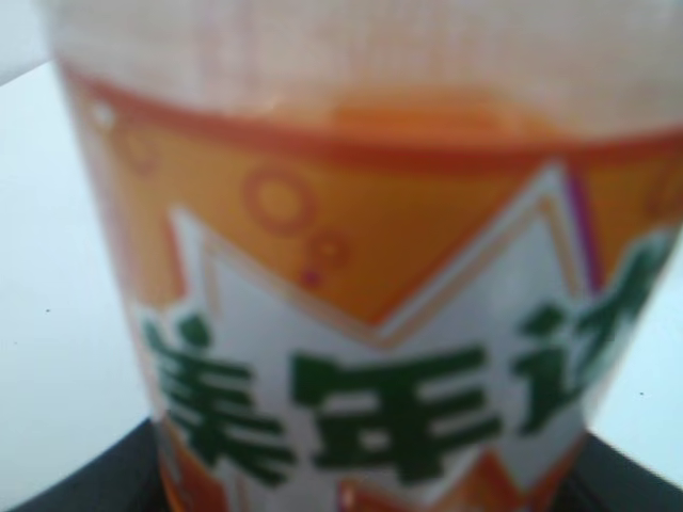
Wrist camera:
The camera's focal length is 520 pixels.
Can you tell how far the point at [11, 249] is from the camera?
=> About 268 mm.
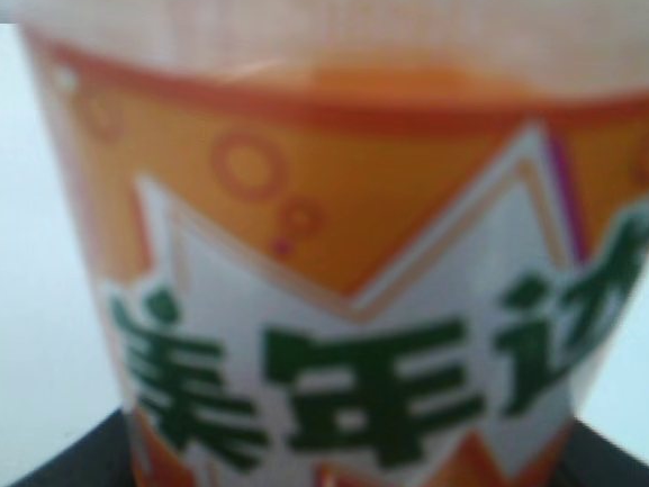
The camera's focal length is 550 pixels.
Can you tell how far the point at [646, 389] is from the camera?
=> About 195 mm.
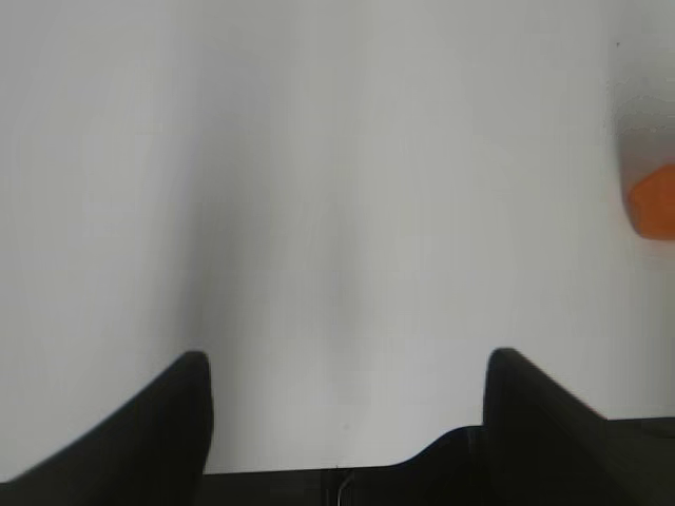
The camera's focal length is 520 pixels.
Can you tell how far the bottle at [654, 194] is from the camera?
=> About 314 mm.
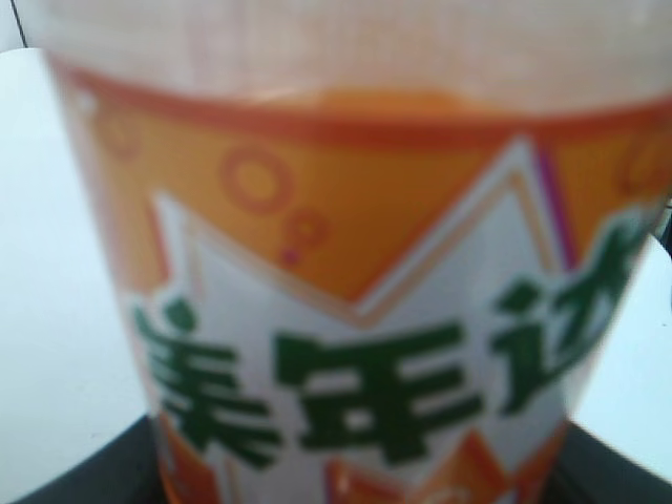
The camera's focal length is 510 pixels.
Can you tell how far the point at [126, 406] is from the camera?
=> About 171 mm.
